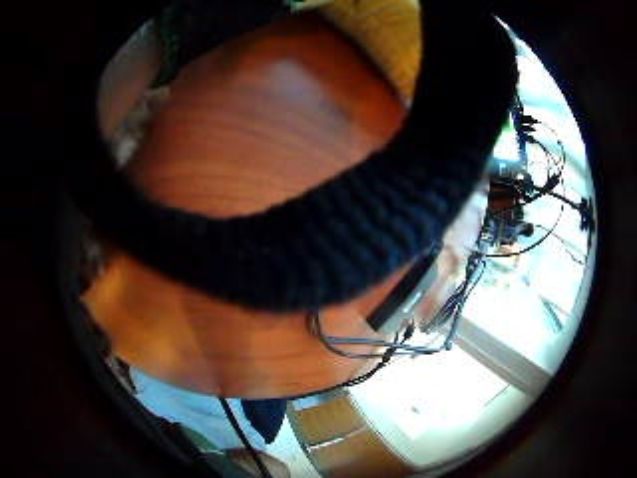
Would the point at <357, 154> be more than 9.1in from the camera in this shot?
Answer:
No
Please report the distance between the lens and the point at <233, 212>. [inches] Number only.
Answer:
3.0
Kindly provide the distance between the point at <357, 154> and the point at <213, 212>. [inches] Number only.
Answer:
3.9
